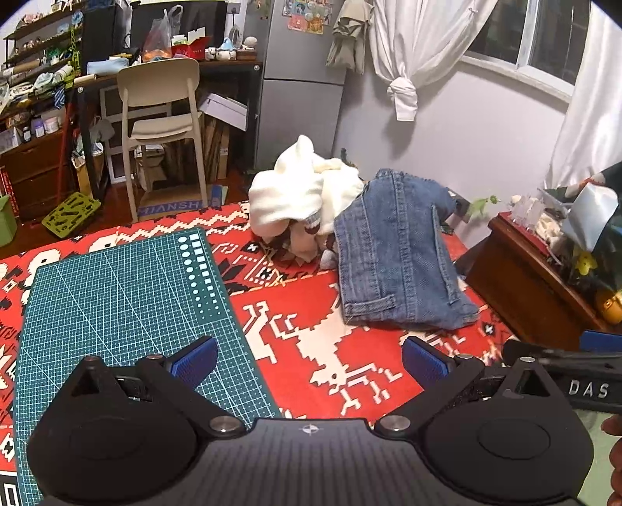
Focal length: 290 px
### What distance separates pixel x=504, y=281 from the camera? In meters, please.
0.675 m.

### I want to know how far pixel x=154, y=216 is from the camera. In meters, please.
1.259 m.

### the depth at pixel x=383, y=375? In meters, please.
0.285 m.

